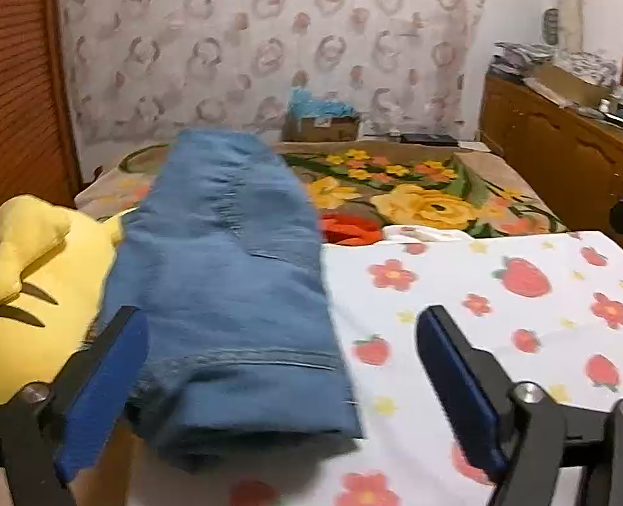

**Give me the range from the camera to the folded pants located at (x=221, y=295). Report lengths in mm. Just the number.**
231

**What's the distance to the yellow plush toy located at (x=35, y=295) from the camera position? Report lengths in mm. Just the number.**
438

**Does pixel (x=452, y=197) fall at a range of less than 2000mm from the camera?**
yep

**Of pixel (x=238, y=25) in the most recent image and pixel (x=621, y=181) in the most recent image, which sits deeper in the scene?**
pixel (x=238, y=25) in the most recent image

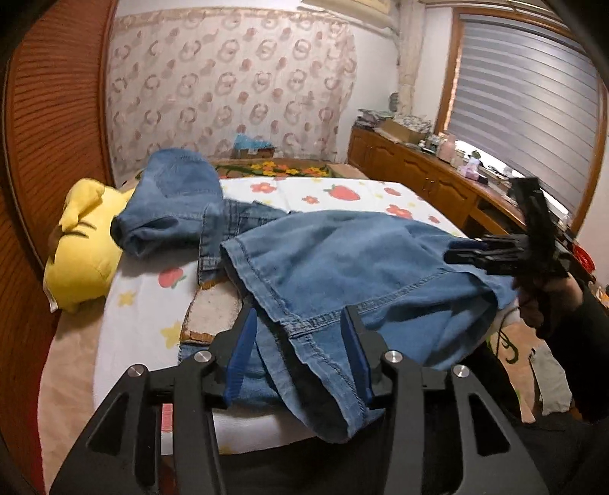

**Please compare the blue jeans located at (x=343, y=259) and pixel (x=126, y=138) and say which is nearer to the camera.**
blue jeans located at (x=343, y=259)

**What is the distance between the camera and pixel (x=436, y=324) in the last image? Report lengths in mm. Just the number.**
199

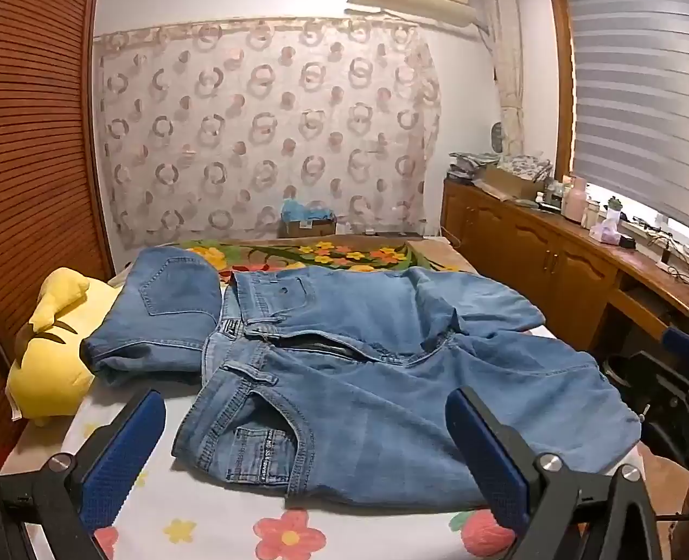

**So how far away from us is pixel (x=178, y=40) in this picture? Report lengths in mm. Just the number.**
1513

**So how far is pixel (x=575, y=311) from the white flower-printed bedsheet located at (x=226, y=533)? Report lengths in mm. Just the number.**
1569

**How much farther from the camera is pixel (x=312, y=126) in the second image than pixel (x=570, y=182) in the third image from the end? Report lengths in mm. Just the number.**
450

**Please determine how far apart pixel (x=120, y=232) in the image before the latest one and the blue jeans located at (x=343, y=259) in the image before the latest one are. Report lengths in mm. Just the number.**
273

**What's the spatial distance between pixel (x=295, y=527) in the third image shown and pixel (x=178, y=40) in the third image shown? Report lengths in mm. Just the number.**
2337

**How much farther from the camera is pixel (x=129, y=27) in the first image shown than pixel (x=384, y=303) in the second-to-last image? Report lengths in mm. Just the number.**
1342

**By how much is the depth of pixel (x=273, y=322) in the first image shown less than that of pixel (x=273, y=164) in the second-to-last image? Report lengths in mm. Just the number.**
1167

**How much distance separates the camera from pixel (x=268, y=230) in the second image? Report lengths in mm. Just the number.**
242

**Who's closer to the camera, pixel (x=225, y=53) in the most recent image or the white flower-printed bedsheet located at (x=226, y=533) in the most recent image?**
white flower-printed bedsheet located at (x=226, y=533) in the most recent image

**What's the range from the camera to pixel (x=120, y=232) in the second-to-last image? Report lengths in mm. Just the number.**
233

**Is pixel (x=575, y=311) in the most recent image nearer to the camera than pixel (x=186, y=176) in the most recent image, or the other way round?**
pixel (x=575, y=311) in the most recent image

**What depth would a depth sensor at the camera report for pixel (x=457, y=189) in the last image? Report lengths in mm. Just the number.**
2196

